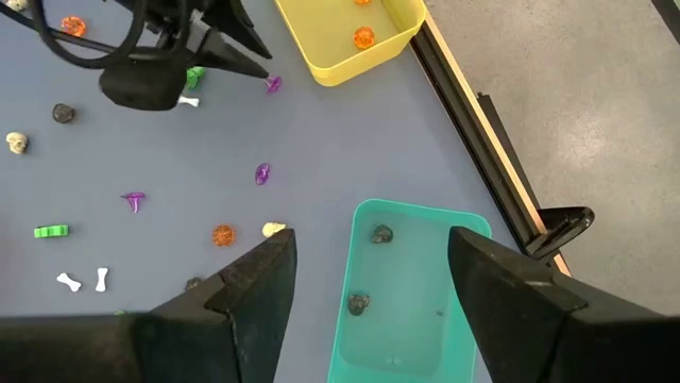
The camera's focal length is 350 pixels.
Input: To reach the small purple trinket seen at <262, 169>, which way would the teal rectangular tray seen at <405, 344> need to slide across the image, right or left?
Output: left
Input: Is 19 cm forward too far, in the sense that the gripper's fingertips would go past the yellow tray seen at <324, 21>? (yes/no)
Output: no
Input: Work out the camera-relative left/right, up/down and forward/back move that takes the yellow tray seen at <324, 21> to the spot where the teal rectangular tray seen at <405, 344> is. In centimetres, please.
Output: 8.7 cm to the right, then 35.8 cm down, then 3.1 cm back
